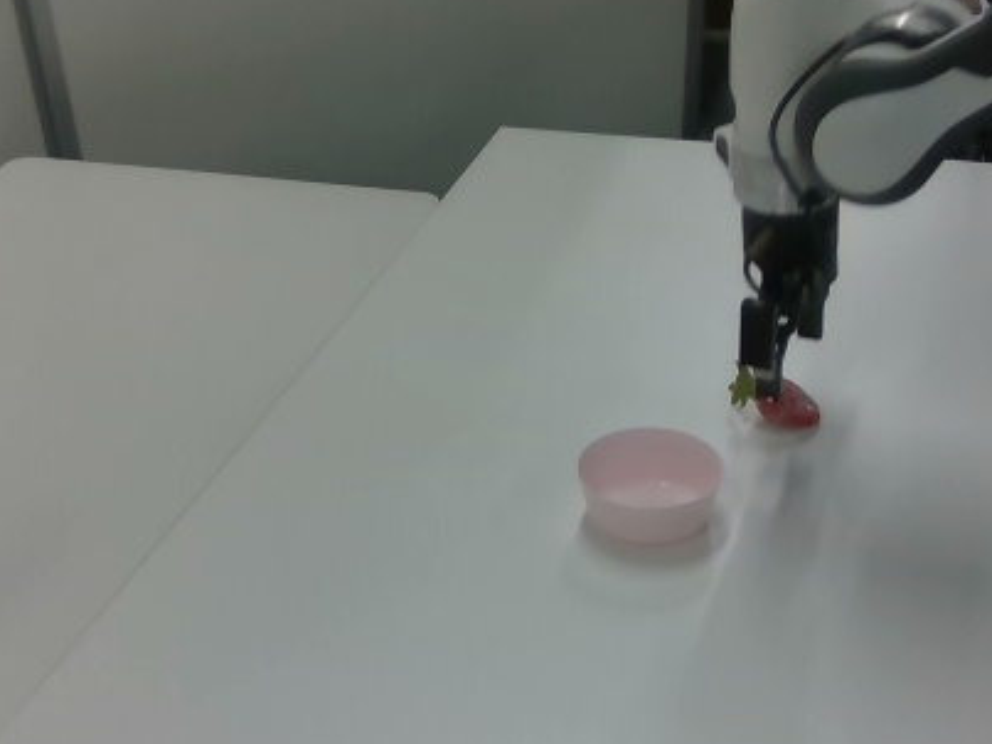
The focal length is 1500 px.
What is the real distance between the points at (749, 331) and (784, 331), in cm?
3.7
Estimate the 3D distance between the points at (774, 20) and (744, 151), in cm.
10.7
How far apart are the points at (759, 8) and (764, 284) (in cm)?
22.7
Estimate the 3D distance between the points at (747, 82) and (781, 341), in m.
0.219
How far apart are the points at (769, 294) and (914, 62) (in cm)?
26.1
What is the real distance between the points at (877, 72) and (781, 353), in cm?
29.0
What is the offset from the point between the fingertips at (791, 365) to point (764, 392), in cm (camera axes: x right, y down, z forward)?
-3.2, 2.7, -3.8
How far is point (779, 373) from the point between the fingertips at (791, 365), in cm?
5.7
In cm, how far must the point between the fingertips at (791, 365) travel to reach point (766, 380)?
6.1
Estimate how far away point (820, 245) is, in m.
1.176
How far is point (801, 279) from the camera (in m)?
1.222
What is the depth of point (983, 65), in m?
0.939
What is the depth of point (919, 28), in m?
1.023
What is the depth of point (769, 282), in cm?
120.1
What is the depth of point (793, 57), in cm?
106.8
